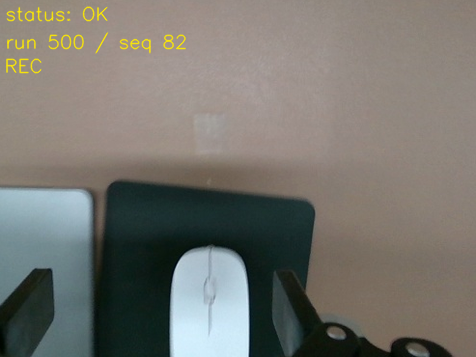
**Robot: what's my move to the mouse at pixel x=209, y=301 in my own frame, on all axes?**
Right: 0.026m / down: 0.068m / forward: 0.104m

